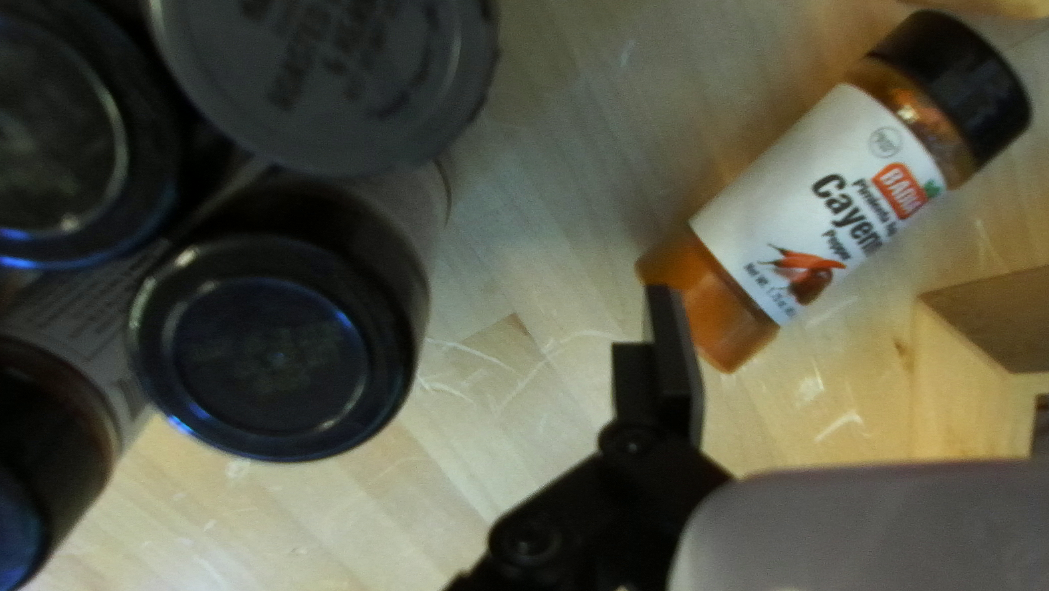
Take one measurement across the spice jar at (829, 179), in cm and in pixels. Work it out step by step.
Real span ≈ 4.0 cm
Opposite edges: (787, 131), (884, 242)
Span in pixels = √((884 − 787)² + (242 − 131)²) = 147 px
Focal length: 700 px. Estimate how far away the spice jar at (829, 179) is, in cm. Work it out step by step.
Depth = focal length × real span ÷ span in pixels = 700 × 4.0 ÷ 147 = 19.0 cm
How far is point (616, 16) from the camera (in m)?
0.198
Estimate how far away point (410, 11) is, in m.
0.089
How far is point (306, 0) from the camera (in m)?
0.087
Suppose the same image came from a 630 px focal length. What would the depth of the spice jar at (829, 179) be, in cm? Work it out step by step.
Depth = focal length × real span ÷ span in pixels = 630 × 4.0 ÷ 147 = 17.1 cm
